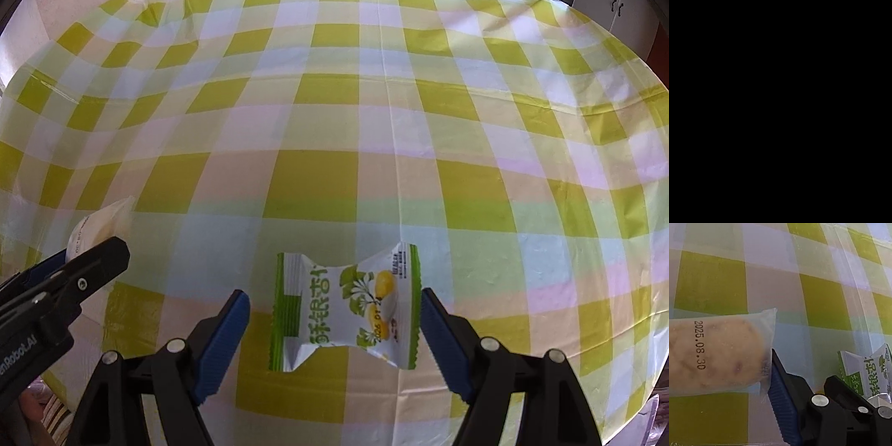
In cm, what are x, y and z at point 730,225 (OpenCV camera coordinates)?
(-4.5, -10.6, 20.8)

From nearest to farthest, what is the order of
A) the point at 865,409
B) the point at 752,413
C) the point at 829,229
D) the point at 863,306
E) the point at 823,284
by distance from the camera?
the point at 865,409 → the point at 752,413 → the point at 823,284 → the point at 863,306 → the point at 829,229

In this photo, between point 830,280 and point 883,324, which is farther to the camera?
point 883,324

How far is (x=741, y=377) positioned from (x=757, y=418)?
0.053 m

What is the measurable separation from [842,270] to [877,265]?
0.304 ft

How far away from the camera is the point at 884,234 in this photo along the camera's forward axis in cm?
35.9

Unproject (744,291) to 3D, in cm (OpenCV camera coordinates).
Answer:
(-2.9, -3.5, 18.6)

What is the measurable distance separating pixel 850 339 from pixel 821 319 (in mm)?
38

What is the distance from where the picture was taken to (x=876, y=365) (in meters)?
0.188

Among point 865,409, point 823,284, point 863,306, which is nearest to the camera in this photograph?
point 865,409

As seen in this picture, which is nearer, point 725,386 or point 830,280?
point 725,386

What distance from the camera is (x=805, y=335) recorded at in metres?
0.200

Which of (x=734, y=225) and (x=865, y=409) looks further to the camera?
(x=734, y=225)

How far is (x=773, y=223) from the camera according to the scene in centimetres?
24.0

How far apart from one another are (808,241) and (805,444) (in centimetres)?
23.1

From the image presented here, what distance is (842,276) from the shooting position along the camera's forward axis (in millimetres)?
259

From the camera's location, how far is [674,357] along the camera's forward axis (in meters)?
0.106

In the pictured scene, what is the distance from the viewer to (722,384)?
0.377 feet

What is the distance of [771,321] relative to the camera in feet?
0.440

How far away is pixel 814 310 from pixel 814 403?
14.0cm

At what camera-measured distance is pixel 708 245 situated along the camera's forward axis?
7.33 inches

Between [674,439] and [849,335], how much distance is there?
0.178 metres

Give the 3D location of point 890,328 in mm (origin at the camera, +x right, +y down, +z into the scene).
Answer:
(141, -2, 272)
